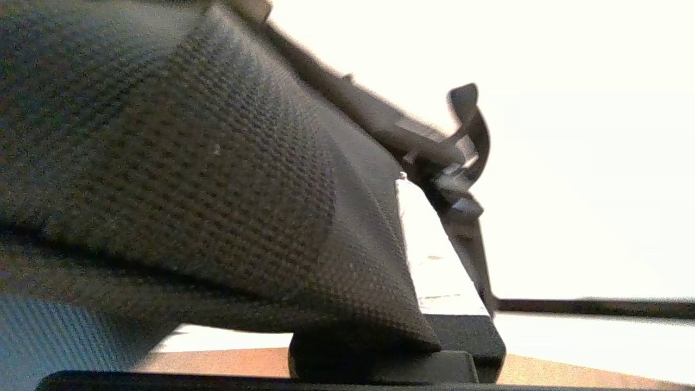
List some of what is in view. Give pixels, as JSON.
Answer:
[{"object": "bag", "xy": [189, 163]}]

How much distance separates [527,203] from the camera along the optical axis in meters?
0.505

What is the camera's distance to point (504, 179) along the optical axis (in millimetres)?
506

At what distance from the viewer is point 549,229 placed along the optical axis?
1.665 ft
